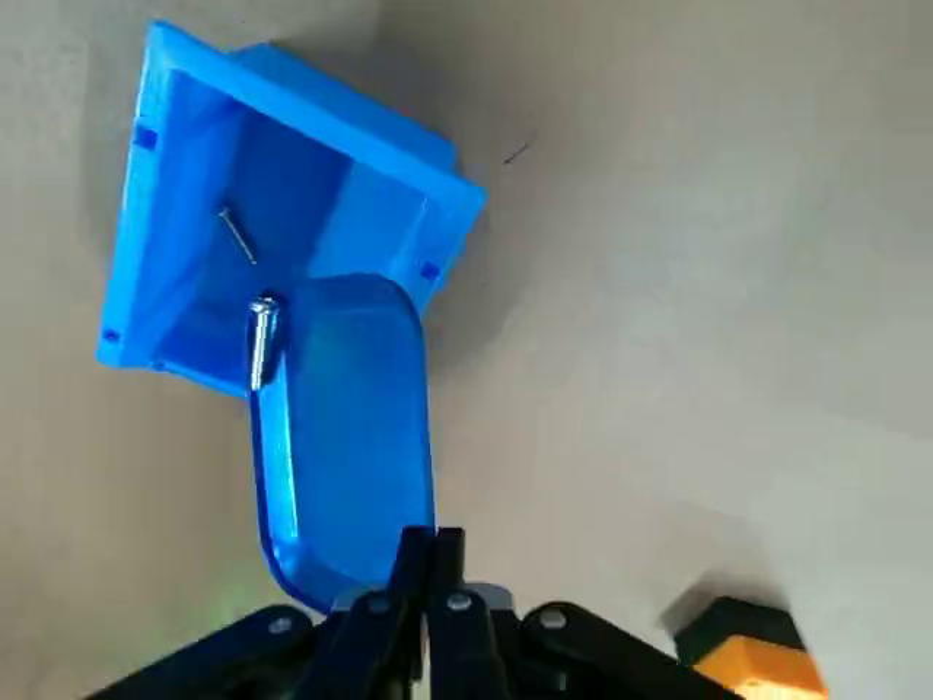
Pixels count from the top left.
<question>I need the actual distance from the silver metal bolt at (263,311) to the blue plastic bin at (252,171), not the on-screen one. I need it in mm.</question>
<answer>127</answer>
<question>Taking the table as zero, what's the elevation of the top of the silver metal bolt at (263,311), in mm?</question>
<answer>129</answer>
